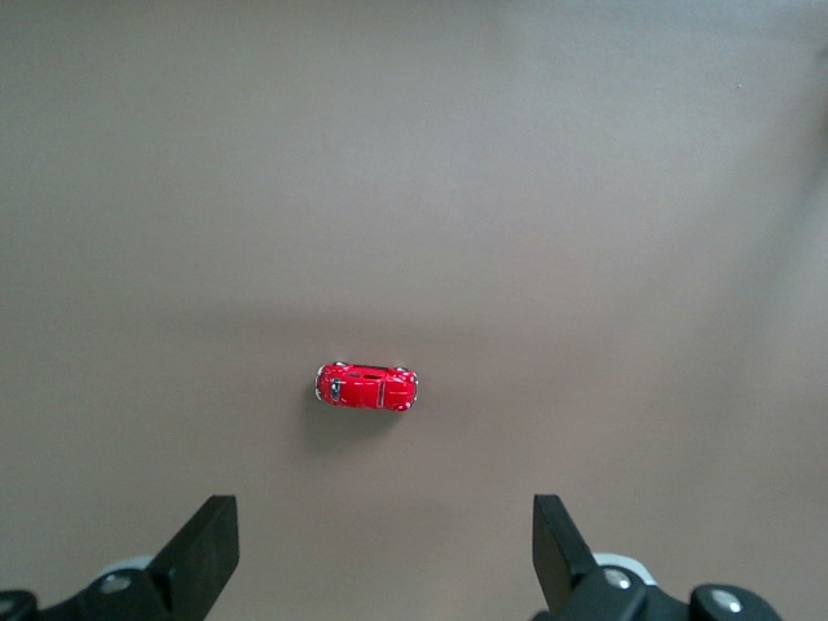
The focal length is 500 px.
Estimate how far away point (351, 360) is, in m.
0.567
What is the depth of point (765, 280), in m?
0.586
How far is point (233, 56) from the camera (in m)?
0.500
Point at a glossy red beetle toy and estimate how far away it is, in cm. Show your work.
Location: (346, 384)
Edges: (315, 382), (416, 391)
Apparent size = sqrt((416 - 315)^2 + (391 - 382)^2) = 101 px
Real size: about 11.0 cm
Distance = focal length * real size / apparent size = 500 * 11.0 / 101 = 54.5 cm
